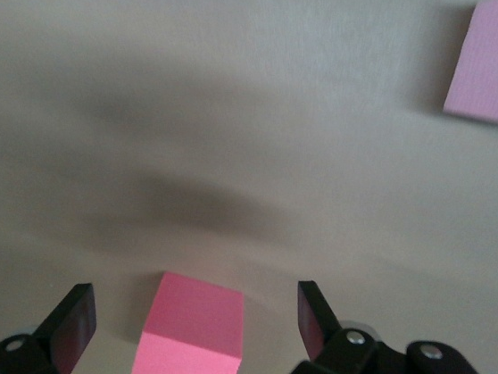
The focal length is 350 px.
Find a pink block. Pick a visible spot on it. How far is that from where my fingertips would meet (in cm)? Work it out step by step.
Where the fingertips would meet: pixel (197, 286), depth ≈ 16.4 cm
Pink block: pixel (193, 331), depth ≈ 20.0 cm
Ahead = object depth − fingertip depth = 20.0 − 16.4 = 3.6 cm
Right of the fingertips ≈ -0.5 cm
Down from the fingertips ≈ 4.0 cm
Distance = √(ahead² + right² + down²) = √(3.6² + (-0.5)² + 4.0²) = 5.4 cm
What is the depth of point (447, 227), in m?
0.221
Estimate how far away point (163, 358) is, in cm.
19.1
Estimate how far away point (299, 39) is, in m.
0.202
